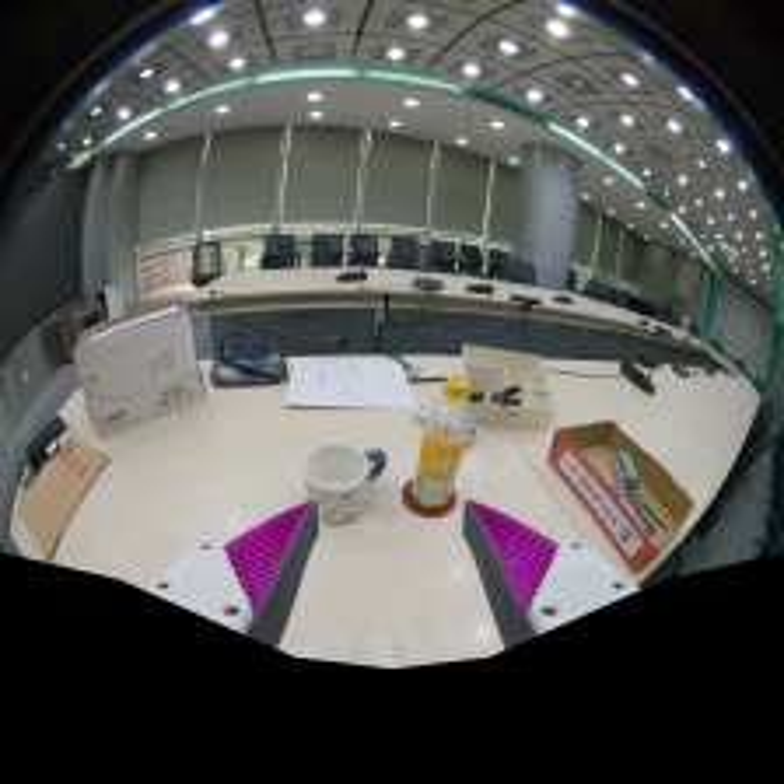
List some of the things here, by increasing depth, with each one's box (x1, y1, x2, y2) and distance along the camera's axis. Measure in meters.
1. orange juice bottle: [413, 374, 469, 508]; 0.382 m
2. white mug: [304, 444, 388, 522]; 0.466 m
3. red cardboard box: [550, 424, 693, 570]; 0.482 m
4. beige storage box: [462, 343, 553, 430]; 0.696 m
5. white paper sheet: [287, 360, 413, 410]; 0.730 m
6. black office chair: [581, 280, 612, 304]; 3.249 m
7. black office chair: [497, 259, 536, 287]; 3.356 m
8. black office chair: [259, 234, 301, 270]; 3.965 m
9. black office chair: [189, 242, 224, 287]; 4.001 m
10. black office chair: [312, 234, 343, 266]; 4.316 m
11. black office chair: [385, 238, 420, 270]; 4.723 m
12. black office chair: [350, 234, 382, 266]; 4.751 m
13. black office chair: [430, 242, 458, 273]; 5.294 m
14. black office chair: [458, 245, 483, 276]; 5.660 m
15. black office chair: [486, 248, 508, 280]; 5.892 m

